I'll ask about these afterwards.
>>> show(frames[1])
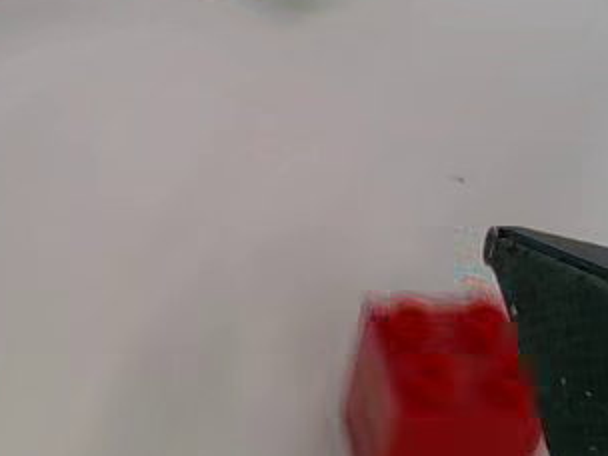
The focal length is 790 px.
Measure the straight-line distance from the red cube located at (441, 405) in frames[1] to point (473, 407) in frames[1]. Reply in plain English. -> A string stretched from the red cube located at (441, 405) in frames[1] to point (473, 407) in frames[1] would measure 0.6cm.
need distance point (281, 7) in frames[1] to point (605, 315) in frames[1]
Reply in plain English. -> Between point (281, 7) in frames[1] and point (605, 315) in frames[1], the distance is 33.3cm.
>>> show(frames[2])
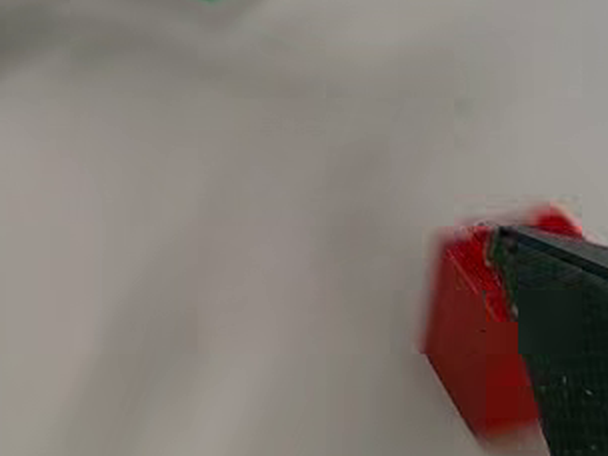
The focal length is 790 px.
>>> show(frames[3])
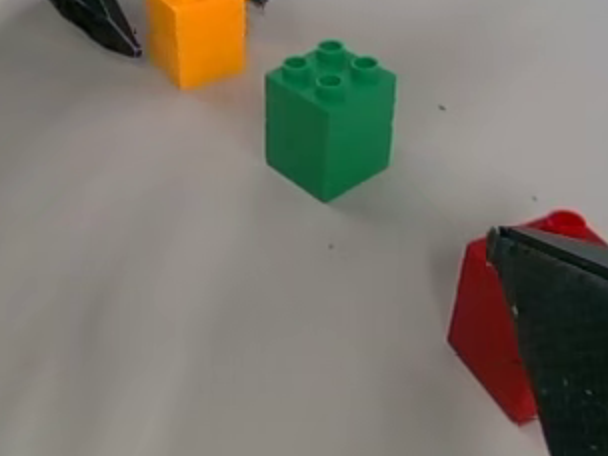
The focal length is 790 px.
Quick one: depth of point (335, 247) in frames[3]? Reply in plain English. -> Point (335, 247) in frames[3] has a depth from the camera of 25.6cm.
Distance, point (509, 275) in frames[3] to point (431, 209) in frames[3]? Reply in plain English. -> The vector from point (509, 275) in frames[3] to point (431, 209) in frames[3] has a length of 16.5cm.
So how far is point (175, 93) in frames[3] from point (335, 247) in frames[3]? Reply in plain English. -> The real-world distance between point (175, 93) in frames[3] and point (335, 247) in frames[3] is approximately 11.2cm.
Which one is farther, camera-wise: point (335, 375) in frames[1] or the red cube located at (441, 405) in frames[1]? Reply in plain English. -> In terms of distance to the camera, between point (335, 375) in frames[1] and the red cube located at (441, 405) in frames[1] the larger belongs to point (335, 375) in frames[1].
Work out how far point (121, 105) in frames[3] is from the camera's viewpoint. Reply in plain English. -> The depth at point (121, 105) in frames[3] is 31.8cm.
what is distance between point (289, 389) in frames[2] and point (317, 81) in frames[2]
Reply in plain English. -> Between point (289, 389) in frames[2] and point (317, 81) in frames[2], the distance is 14.8cm.
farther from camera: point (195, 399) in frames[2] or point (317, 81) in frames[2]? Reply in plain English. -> Out of point (195, 399) in frames[2] and point (317, 81) in frames[2], the one further from the camera is point (317, 81) in frames[2].
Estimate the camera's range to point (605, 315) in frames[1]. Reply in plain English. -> Looking through the camera, point (605, 315) in frames[1] is about 8.3cm away.
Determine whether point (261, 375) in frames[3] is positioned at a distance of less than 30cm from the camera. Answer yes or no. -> yes
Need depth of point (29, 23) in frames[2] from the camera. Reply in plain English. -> The distance from the camera to point (29, 23) in frames[2] is 35.3cm.
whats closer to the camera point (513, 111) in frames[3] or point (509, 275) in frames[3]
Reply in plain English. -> When point (513, 111) in frames[3] and point (509, 275) in frames[3] are compared by distance to the camera, the closer is point (509, 275) in frames[3].
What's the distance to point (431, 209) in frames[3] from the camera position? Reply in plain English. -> The distance from the camera to point (431, 209) in frames[3] is 26.9cm.
